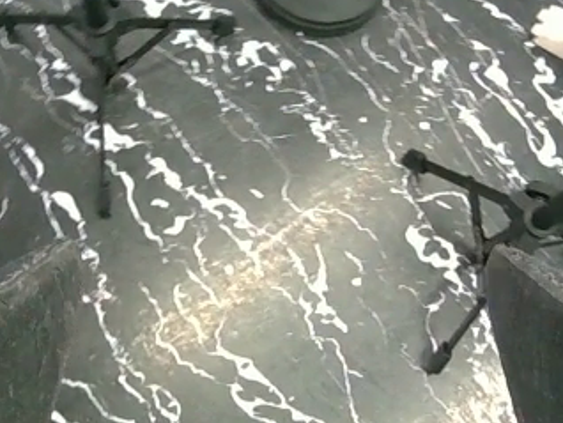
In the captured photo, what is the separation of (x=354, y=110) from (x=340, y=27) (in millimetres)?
69

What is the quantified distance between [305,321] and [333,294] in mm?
28

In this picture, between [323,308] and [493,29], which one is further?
[493,29]

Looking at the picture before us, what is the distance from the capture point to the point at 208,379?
1.528ft

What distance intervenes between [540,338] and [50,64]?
471 millimetres

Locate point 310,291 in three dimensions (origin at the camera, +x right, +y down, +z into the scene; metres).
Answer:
(0.021, 0.055, 0.491)

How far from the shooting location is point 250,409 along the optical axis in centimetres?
46.3

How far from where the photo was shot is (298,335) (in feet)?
1.577

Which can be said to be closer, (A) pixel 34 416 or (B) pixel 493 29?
(A) pixel 34 416

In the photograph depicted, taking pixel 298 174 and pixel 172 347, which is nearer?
pixel 172 347

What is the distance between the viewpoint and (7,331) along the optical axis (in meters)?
0.114

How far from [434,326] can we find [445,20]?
25.4 cm

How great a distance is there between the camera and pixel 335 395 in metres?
0.472

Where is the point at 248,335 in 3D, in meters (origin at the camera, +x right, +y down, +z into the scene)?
(-0.022, 0.084, 0.477)

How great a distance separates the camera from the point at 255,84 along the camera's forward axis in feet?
1.745

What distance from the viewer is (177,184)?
50.1cm

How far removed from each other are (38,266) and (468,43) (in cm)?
50.3

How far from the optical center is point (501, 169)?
0.536 meters

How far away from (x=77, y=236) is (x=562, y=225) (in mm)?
315

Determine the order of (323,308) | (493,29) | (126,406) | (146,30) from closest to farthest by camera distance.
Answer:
(126,406)
(323,308)
(146,30)
(493,29)

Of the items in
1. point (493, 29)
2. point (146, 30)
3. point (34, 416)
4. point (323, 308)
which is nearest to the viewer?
point (34, 416)

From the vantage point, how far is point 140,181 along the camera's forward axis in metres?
0.499

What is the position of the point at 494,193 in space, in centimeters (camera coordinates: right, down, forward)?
(13.7, -1.2, 44.4)
